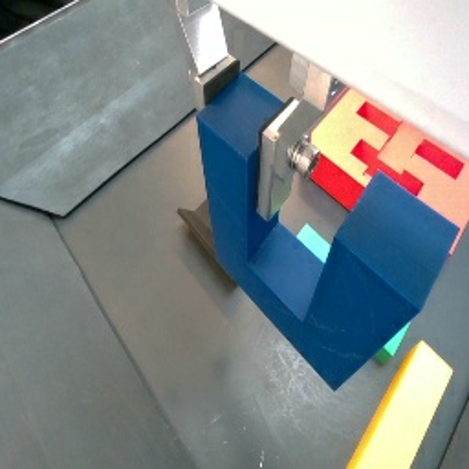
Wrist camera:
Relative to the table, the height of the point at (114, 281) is 0.0 centimeters.
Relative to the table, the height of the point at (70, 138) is 5.6 centimeters.
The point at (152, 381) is 0.0 centimeters above the table.
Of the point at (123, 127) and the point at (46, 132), the point at (123, 127) is lower.
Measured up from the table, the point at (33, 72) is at 11.8 centimeters.
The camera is 37.5 centimeters above the table.
